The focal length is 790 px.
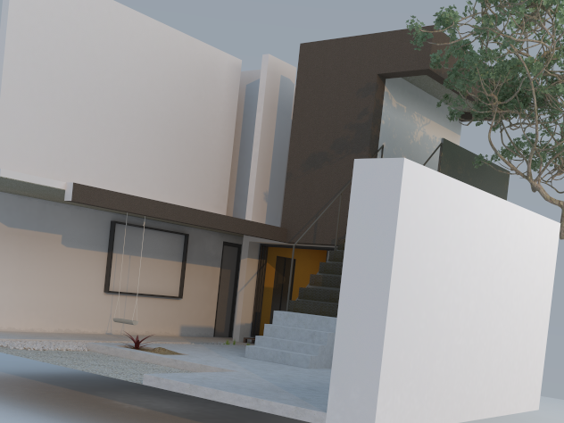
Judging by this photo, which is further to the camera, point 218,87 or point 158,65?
point 218,87

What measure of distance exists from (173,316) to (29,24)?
234 inches

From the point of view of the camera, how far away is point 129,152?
1441cm

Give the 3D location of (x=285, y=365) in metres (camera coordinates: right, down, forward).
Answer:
(0.05, 2.16, 10.96)

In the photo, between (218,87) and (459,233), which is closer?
(459,233)

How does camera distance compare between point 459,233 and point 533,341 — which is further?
point 533,341

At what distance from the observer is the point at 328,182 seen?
14.6 metres

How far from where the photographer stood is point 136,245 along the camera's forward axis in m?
14.5

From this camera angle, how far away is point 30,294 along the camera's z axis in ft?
41.6

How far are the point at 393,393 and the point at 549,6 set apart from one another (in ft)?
19.5

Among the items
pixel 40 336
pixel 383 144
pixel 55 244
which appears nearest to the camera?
pixel 40 336

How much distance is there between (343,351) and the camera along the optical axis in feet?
22.4

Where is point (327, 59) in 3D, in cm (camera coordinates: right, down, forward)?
(82, -277, 1505)

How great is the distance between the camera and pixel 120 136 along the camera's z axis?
14218 mm

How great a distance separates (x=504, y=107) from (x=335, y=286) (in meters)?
3.72

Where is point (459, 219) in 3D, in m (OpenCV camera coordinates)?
(1.69, 0.08, 7.68)

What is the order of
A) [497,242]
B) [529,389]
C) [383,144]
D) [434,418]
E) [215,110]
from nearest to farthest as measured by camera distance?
[434,418] → [497,242] → [529,389] → [383,144] → [215,110]

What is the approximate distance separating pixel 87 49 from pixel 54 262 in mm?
3641

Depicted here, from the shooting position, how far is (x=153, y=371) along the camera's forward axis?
31.0ft

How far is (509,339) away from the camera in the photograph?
29.2 feet

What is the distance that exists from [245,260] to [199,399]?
14.8ft

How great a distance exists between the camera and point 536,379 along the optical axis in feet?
31.9

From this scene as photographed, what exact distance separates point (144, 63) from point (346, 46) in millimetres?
3684
